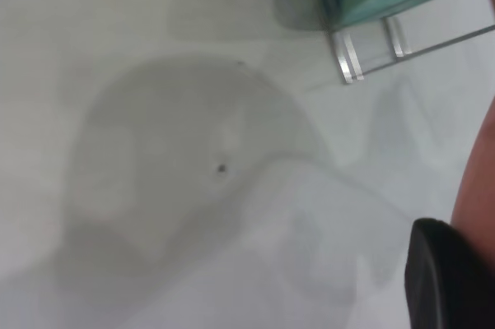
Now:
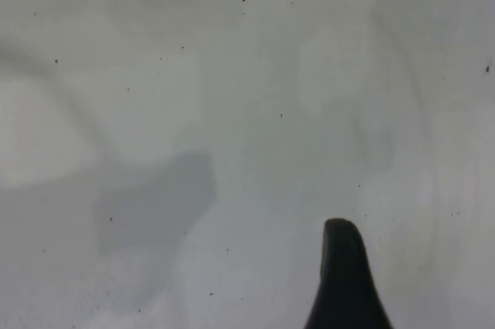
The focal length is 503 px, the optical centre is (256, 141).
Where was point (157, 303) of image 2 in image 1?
out of view
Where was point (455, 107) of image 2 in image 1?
[169, 230]
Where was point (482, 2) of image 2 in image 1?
[174, 82]
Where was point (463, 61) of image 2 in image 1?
[163, 166]
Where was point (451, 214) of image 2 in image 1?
out of view
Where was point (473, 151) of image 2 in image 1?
[223, 271]
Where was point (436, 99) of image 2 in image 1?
[126, 234]
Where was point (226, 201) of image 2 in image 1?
out of view
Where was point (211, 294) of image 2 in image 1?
out of view
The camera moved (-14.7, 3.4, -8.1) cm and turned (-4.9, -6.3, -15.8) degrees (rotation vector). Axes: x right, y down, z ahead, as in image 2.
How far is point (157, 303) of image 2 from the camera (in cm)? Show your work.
Same point in image 1: out of view, so can't triangulate
Estimated depth ~ 19.5 cm
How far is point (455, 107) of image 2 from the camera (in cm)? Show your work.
Same point in image 1: (169, 230)
Lens distortion: small
Without the rotation = (169, 230) rotated by (4.9, 6.3, 15.8) degrees = (211, 167)
Shift in x = 211 - 455 = -244 px
Pixels from centre = 211 - 256 = -45 px
Depth = (focal length * move right - pixels from centre * move ahead) / shift = (503 * (-14.7) - (-45) * (-8.1)) / (-244) = (-7394.1 - 364.5) / (-244) = -7758.6 / (-244) = 31.8 cm
